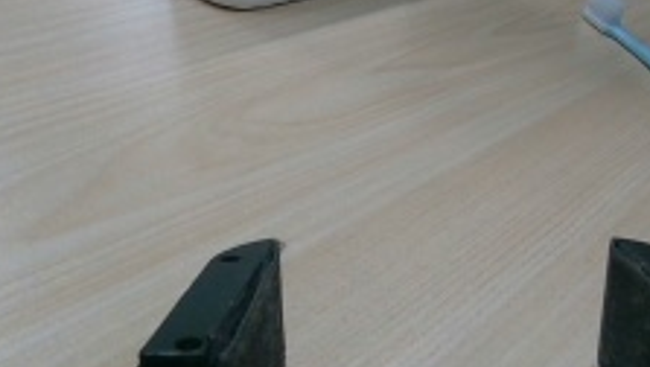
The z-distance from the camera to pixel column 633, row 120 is 268mm.
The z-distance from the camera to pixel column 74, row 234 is 188mm.
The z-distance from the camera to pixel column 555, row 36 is 338mm.
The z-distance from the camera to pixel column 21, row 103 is 243mm.
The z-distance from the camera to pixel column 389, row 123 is 250mm.
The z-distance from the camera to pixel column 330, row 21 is 328mm.
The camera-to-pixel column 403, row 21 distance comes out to 337mm.
